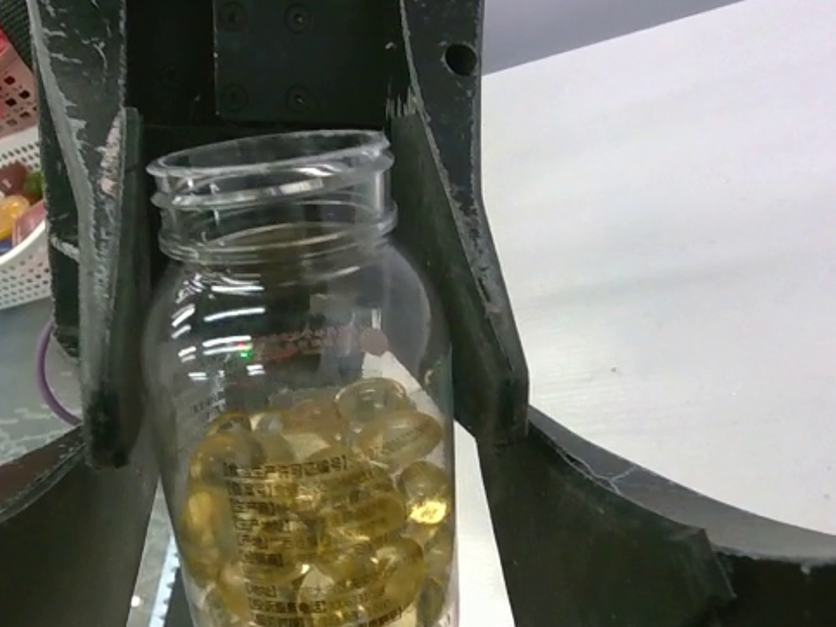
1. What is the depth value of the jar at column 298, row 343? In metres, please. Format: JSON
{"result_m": 0.097}
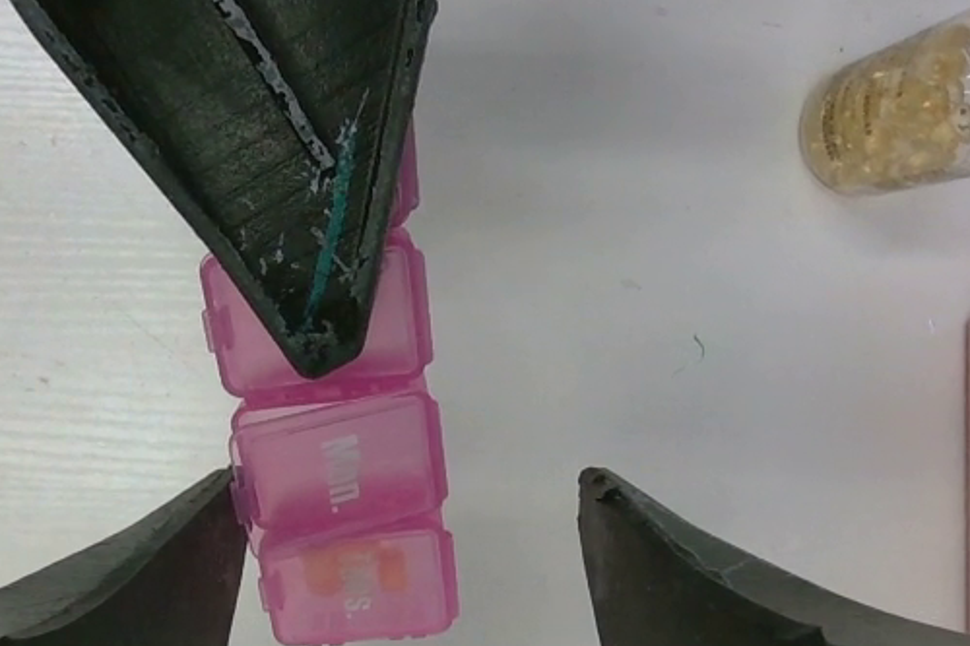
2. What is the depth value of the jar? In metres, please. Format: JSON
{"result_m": 0.227}
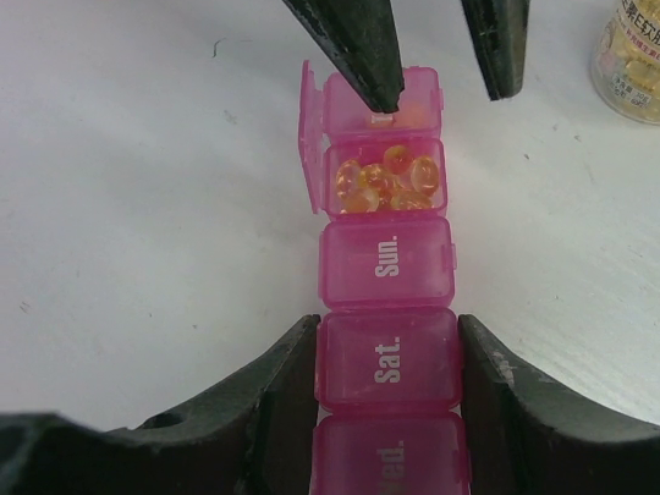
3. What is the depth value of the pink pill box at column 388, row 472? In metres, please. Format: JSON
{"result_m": 0.120}
